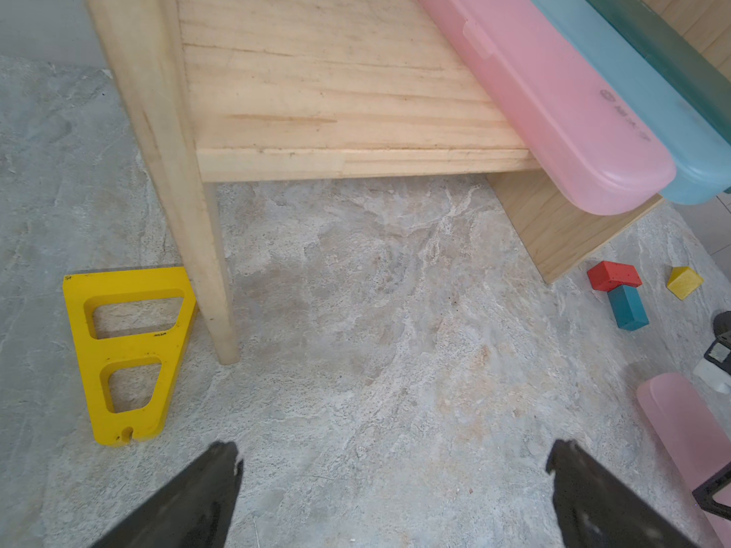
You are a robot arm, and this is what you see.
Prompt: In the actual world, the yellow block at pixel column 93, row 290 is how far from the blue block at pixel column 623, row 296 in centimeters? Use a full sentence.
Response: Measured in 3D, the distance from the yellow block at pixel column 93, row 290 to the blue block at pixel column 623, row 296 is 57.5 centimetres.

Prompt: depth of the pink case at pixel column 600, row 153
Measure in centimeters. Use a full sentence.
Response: By my estimate, the pink case at pixel column 600, row 153 is 15.6 centimetres from the camera.

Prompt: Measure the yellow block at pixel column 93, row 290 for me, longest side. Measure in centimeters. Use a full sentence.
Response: Measured end to end, the yellow block at pixel column 93, row 290 is approximately 12.5 centimetres.

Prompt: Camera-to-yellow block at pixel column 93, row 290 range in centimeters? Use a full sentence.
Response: The picture puts the yellow block at pixel column 93, row 290 at a depth of 26.1 centimetres.

